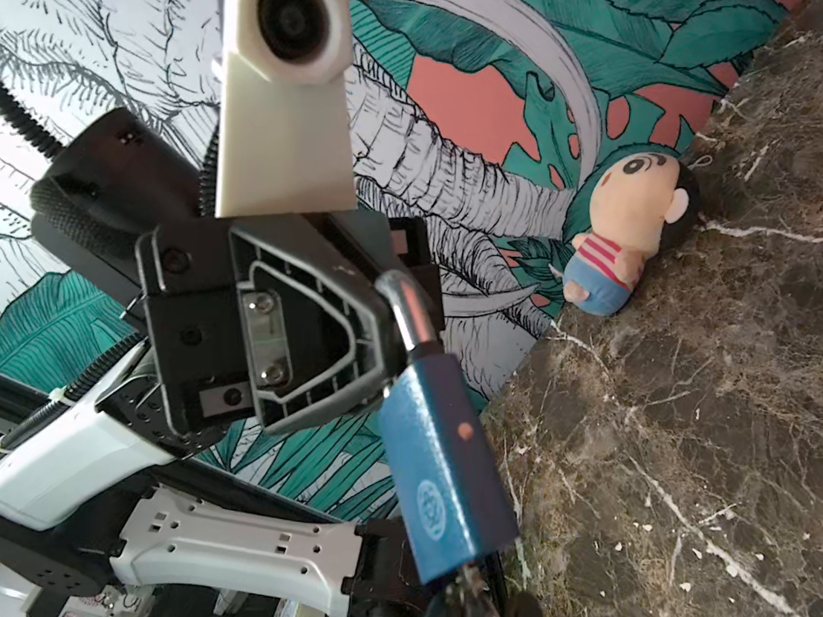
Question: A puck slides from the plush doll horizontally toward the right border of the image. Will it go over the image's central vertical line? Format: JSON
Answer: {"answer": "no"}

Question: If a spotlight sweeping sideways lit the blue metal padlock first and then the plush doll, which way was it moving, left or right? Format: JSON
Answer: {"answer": "right"}

